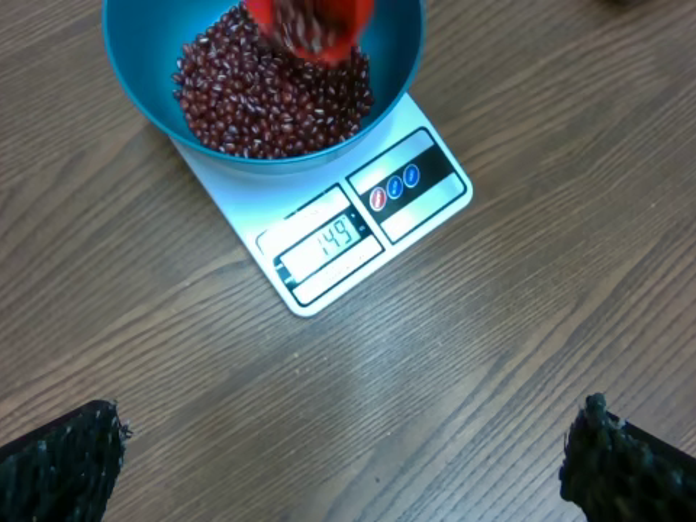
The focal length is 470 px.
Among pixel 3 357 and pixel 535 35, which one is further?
pixel 535 35

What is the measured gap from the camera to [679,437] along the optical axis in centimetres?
32.3

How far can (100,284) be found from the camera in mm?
316

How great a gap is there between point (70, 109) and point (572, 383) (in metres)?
0.404

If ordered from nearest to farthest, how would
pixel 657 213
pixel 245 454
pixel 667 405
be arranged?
pixel 245 454 < pixel 667 405 < pixel 657 213

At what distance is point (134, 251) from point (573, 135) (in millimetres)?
332

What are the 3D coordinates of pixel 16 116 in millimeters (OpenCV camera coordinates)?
(-234, -102, 333)

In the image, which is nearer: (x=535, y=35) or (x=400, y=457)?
(x=400, y=457)

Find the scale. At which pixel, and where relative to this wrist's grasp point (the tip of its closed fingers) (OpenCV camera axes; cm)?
(351,238), offset (0.3, -4.9, 21.9)

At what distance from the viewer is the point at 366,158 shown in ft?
1.048

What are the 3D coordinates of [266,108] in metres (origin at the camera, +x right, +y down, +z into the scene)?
(-0.048, -0.090, 0.279)

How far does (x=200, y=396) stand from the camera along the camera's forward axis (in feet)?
1.009

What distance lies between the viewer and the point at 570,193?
349 millimetres

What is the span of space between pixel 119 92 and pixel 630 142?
38.4 cm

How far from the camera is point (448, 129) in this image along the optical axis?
351 mm

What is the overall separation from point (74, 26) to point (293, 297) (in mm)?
262

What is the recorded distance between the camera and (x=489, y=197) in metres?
0.344

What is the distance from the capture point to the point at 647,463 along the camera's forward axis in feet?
0.237
